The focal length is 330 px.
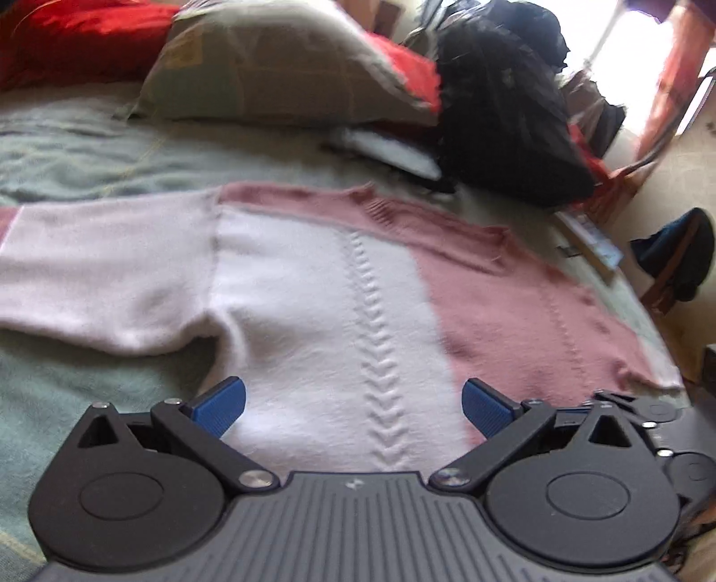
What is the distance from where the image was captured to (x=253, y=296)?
0.194 metres

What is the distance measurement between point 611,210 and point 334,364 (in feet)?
7.275

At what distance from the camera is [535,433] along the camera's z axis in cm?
7.3

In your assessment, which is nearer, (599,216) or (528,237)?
(528,237)

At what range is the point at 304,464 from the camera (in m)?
0.142

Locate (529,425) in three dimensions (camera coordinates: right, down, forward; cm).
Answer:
(4.7, 3.3, 7.6)

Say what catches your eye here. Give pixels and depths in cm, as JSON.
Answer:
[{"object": "green bedspread", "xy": [90, 161], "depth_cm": 23.1}, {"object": "black backpack", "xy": [506, 117], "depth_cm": 41.2}]

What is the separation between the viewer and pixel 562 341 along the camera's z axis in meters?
0.300

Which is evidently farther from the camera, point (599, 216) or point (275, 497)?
point (599, 216)

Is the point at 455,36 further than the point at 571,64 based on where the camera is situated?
No

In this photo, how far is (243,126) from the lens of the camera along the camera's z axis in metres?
0.384

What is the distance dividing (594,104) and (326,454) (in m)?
2.111

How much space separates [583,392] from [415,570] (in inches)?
11.99

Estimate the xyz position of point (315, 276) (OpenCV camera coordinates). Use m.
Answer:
(-0.028, -0.018, 0.231)

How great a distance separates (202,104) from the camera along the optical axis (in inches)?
13.74

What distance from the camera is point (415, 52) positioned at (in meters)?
1.423

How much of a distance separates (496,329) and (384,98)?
1.220 feet

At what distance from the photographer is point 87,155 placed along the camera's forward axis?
0.236m
